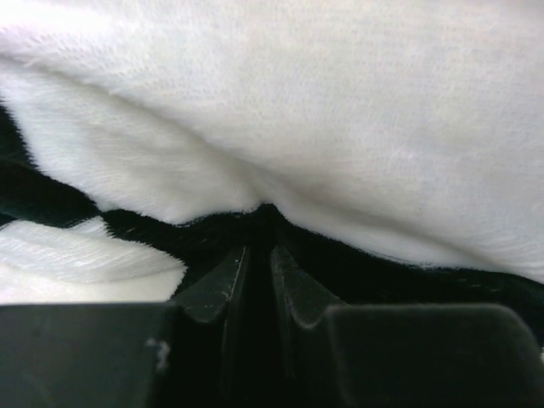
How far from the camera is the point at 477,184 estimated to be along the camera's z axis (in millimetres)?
114

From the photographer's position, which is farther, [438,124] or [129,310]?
[438,124]

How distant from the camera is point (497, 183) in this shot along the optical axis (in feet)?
0.369

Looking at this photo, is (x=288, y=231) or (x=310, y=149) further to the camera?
(x=288, y=231)

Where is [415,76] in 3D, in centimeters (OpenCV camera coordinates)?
(4.8, -4.2, 10.6)

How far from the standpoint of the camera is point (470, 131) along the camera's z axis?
0.109 m

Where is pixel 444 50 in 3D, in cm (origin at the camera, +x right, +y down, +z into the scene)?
(5.7, -4.9, 10.4)

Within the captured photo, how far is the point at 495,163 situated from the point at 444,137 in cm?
1.9

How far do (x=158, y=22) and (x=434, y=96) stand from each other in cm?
9.5

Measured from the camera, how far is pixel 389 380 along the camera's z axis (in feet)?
0.097

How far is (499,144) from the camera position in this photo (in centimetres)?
10.9

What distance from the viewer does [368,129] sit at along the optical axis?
112 millimetres

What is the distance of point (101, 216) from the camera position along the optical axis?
0.494 feet

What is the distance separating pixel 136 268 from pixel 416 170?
0.122 metres

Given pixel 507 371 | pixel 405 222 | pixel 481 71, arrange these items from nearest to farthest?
pixel 507 371 < pixel 481 71 < pixel 405 222

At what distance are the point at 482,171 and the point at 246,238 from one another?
0.092 metres

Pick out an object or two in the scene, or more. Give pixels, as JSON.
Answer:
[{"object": "black plush pillowcase", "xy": [340, 270]}]

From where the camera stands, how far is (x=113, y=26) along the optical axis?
0.112 m
